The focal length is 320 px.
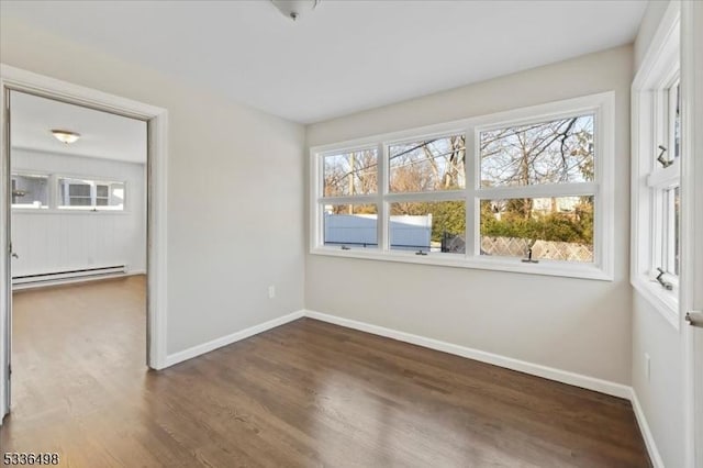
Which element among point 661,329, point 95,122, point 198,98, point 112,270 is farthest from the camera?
point 112,270

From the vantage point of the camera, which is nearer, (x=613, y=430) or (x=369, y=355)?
(x=613, y=430)

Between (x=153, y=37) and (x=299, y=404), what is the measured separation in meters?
2.66

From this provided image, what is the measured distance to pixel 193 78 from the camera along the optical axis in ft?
9.04

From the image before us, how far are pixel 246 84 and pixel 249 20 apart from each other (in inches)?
37.7

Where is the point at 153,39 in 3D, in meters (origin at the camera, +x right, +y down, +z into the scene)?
(-1.34, -1.32, 2.17)

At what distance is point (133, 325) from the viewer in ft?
12.3

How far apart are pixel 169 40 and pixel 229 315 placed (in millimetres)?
2391

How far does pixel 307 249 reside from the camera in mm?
4094

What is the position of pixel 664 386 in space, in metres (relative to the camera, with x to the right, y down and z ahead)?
(1.49, 0.73, 1.53)

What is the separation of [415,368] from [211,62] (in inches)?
116

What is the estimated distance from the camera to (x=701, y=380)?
0.84m

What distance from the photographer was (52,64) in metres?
2.10

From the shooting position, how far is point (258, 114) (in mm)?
3480

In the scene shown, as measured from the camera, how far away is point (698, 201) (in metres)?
0.87

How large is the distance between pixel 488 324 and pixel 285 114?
3.02 metres

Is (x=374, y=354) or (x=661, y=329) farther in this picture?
(x=374, y=354)

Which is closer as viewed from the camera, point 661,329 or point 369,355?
point 661,329

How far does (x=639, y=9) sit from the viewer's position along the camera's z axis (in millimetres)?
1851

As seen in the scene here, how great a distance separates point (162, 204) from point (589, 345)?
350 centimetres

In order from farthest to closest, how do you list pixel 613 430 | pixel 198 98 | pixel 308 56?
pixel 198 98, pixel 308 56, pixel 613 430

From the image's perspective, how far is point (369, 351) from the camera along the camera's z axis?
3.05 metres

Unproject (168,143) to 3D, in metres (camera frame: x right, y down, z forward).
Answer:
(-1.54, -0.77, 2.70)
